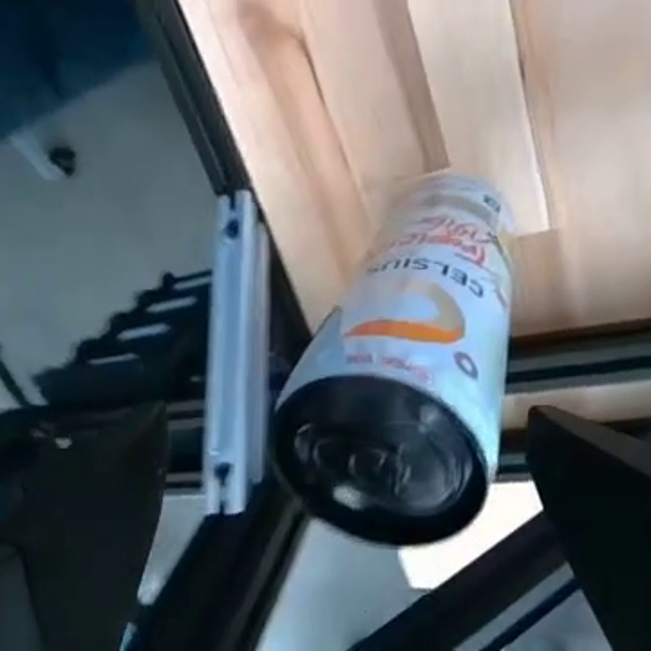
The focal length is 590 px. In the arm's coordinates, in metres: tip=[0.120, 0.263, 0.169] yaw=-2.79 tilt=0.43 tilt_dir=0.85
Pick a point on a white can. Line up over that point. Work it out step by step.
White can: at (405, 380)
Spot straight below the gripper: (434, 279)
Gap right in the image ≈ 0.001 m
Gap up in the image ≈ -0.008 m
Image right, in the arm's axes = (cos(yaw), sin(yaw)) = (cos(-2.79), sin(-2.79)) = (-0.939, -0.344)
Image up, in the arm's axes = (-sin(yaw), cos(yaw)) = (0.344, -0.939)
Move = gap right × image right + gap up × image up = 0.001 × (-0.939, -0.344) + (-0.008) × (0.344, -0.939) = (-0.004, 0.007) m
Target = tip + move = (0.120, 0.263) + (-0.004, 0.007) = (0.116, 0.270) m
Length of the move = √((-0.004)² + 0.007²) = 0.008 m
Lined up before moving (within 0.02 m)? 0.008 < 0.02, so yes
